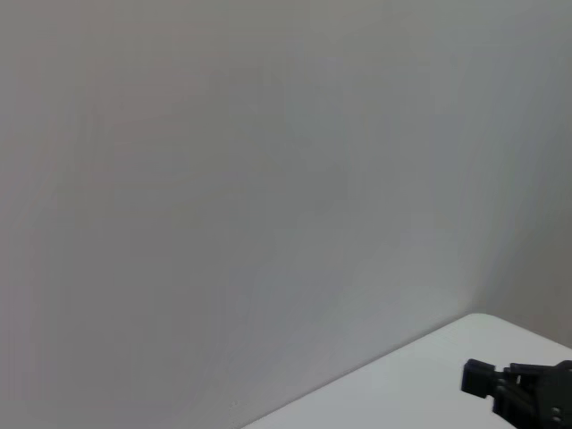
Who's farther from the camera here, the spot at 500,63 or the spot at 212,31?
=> The spot at 500,63
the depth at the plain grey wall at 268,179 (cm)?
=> 40.9 centimetres
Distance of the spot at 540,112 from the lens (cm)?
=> 63.3 centimetres
